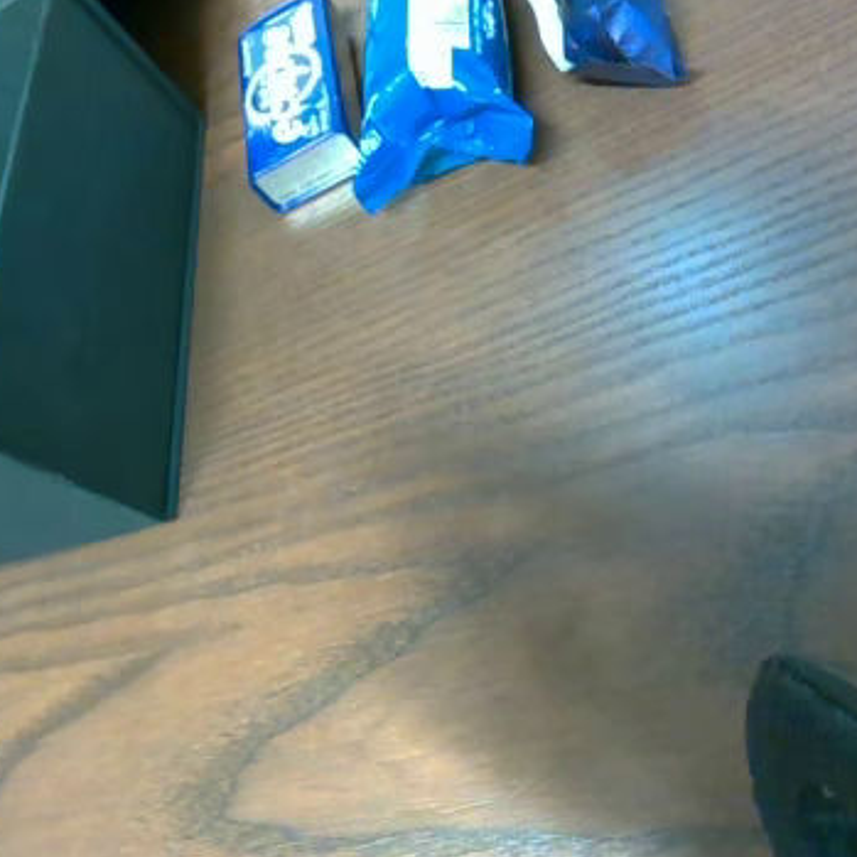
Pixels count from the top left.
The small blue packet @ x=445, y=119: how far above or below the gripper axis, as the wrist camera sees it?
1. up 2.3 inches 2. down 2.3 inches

1

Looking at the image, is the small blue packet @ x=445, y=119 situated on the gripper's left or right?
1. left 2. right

2

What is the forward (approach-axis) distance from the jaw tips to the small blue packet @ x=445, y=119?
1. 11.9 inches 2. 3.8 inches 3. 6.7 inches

3

